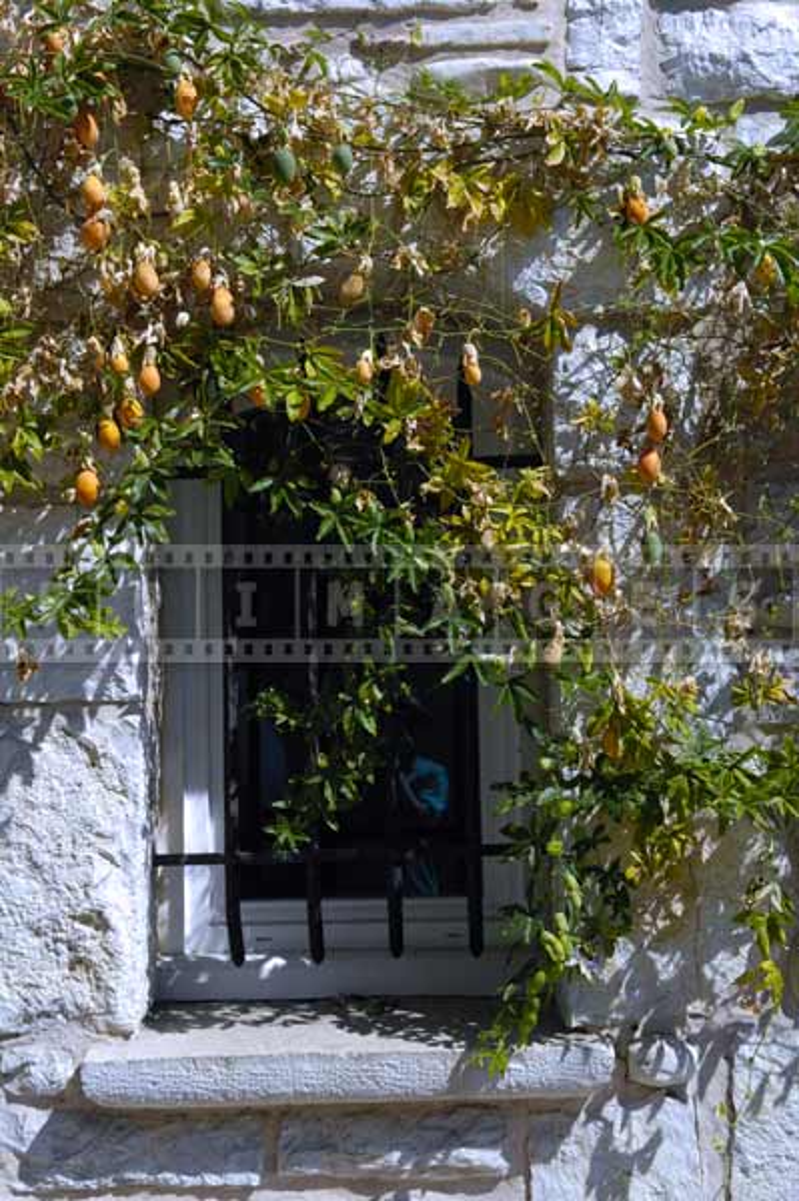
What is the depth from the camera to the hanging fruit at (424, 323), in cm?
264.5
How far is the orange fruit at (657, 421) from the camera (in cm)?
262.1
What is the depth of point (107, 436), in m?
2.59
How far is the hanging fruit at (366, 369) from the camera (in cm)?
260.2
